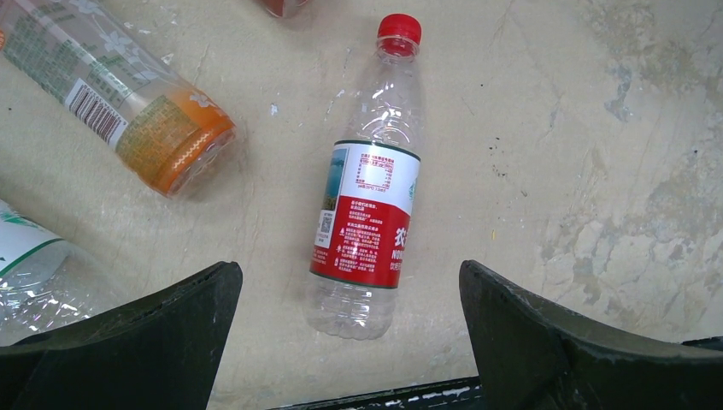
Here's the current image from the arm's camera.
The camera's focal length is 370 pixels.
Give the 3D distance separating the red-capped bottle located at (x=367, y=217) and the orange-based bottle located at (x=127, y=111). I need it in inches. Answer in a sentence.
The distance from the red-capped bottle located at (x=367, y=217) to the orange-based bottle located at (x=127, y=111) is 5.8in.

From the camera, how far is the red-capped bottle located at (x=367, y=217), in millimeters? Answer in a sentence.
The range from the camera to the red-capped bottle located at (x=367, y=217) is 232mm.

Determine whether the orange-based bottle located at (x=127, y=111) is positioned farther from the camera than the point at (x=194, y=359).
yes

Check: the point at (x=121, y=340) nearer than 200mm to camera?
yes

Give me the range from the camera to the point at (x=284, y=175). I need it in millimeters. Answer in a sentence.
The z-distance from the camera to the point at (x=284, y=175) is 282mm.

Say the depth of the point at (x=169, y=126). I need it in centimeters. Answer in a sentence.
Looking through the camera, the point at (x=169, y=126) is about 20.4cm away.

